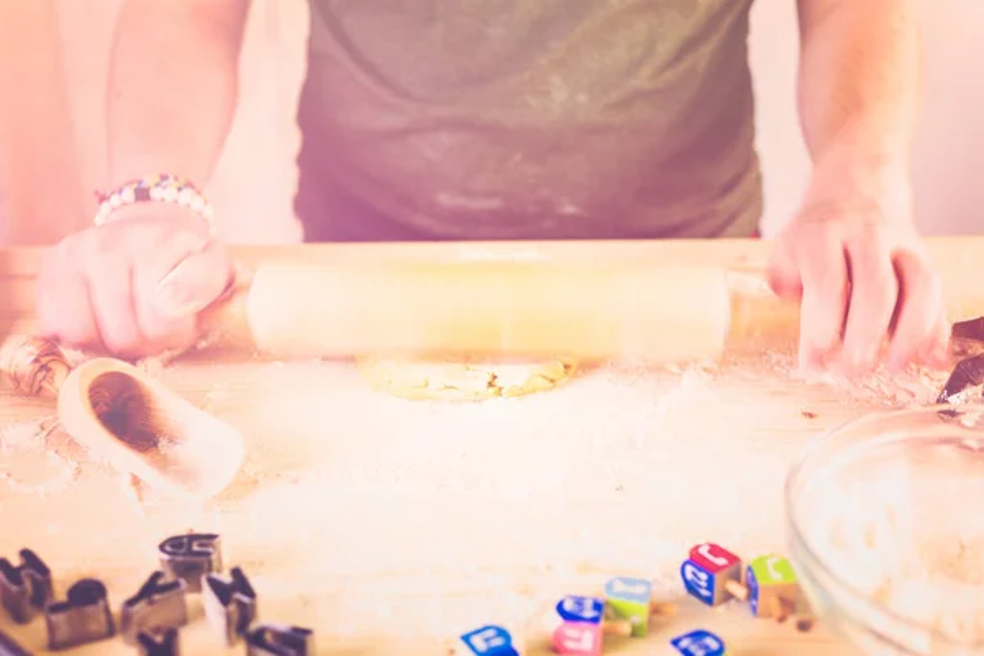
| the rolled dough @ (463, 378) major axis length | 11.2 cm |
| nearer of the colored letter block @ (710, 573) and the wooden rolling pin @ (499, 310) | the colored letter block |
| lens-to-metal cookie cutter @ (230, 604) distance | 63.7 cm |
